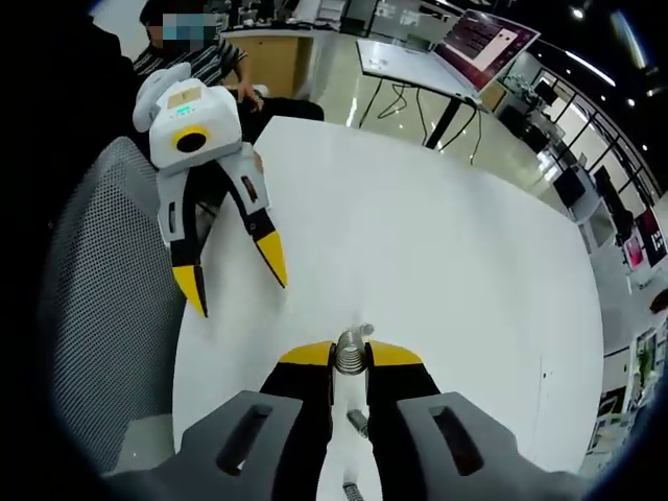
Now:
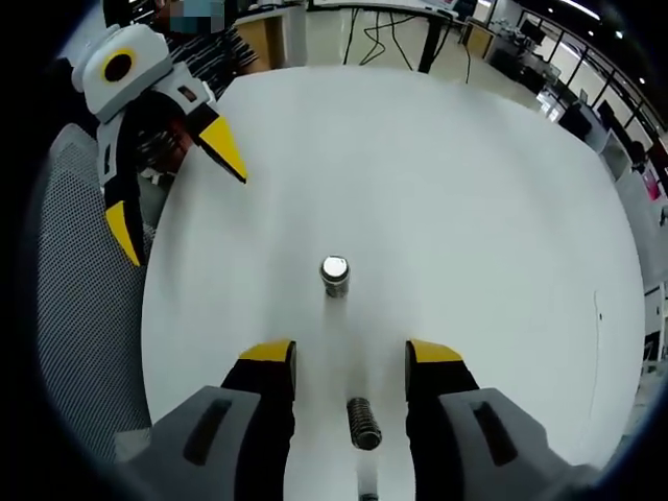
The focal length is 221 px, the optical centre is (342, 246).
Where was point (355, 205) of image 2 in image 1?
[363, 278]
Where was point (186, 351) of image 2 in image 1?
[222, 367]
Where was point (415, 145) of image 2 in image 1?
[414, 231]
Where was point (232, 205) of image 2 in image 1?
hidden
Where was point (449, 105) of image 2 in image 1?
[448, 190]
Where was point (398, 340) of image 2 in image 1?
hidden
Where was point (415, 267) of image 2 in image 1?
[397, 328]
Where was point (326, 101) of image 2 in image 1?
[350, 173]
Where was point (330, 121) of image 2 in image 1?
[352, 197]
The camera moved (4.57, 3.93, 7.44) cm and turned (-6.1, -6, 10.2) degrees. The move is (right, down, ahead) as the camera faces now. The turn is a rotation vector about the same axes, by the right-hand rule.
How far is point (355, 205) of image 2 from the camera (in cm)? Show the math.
Same point in image 1: (363, 278)
Lens distortion: small
With the camera's turn undone = (363, 278) rotated by (6.1, 6, -10.2) degrees = (390, 248)
Shift in y = 248 − 205 = 43 px
Pixels from centre = 248 − 246 = 2 px
Depth = (focal length × move down − pixels from centre × move ahead) ÷ shift = (221 × 3.93 − 2 × 7.44) ÷ 43 = (868.53 − 14.88) ÷ 43 = 853.65 ÷ 43 = 19.9 cm
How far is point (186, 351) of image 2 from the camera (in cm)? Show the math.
Same point in image 1: (222, 367)
Lens distortion: too large to triangulate
Depth by eye ≈ 13.5 cm
